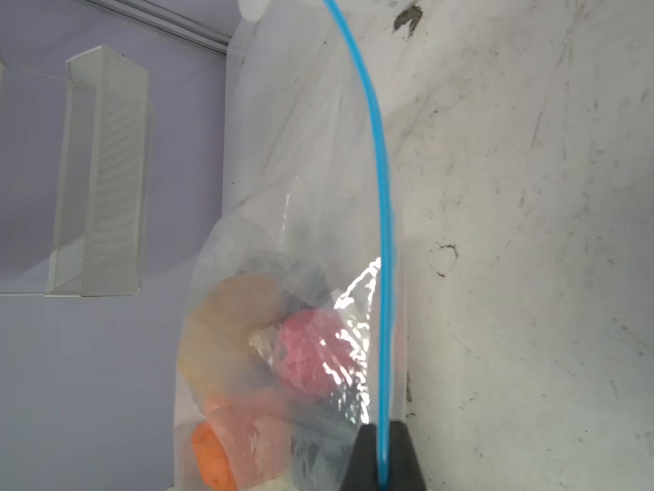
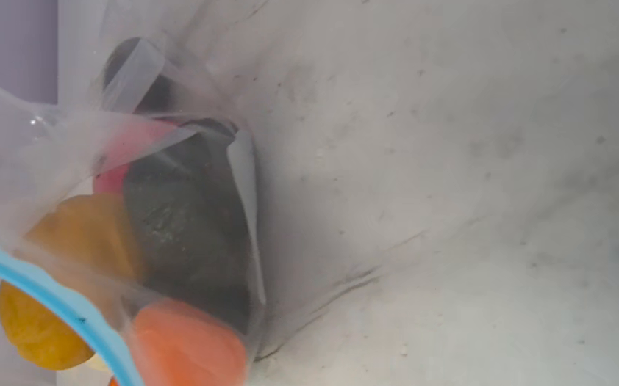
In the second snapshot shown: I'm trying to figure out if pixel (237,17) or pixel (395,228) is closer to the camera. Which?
Pixel (395,228).
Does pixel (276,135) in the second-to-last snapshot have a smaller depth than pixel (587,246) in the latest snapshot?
No.
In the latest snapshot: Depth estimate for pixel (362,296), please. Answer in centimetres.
20 cm.
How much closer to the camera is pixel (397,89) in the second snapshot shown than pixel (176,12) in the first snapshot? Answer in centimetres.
49 cm.
